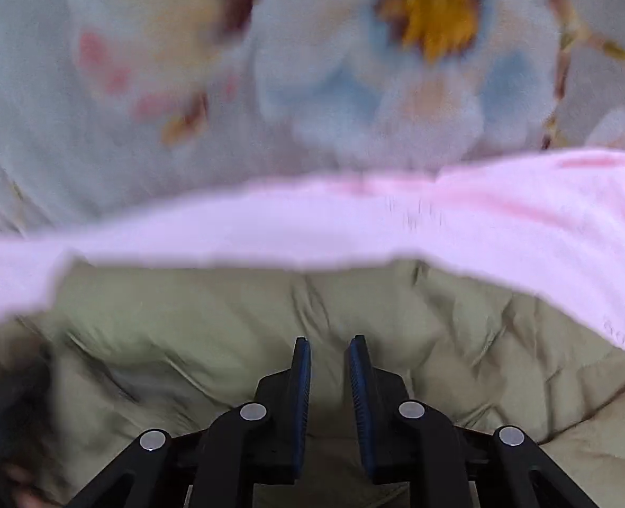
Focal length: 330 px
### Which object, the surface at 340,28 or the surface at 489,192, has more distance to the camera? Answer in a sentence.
As for the surface at 340,28 and the surface at 489,192, the farther away is the surface at 489,192.

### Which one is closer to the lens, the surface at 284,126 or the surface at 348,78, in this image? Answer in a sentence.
Of the surface at 284,126 and the surface at 348,78, the camera is closer to the surface at 348,78.

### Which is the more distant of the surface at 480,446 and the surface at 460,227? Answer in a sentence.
Of the surface at 480,446 and the surface at 460,227, the camera is farther from the surface at 460,227.

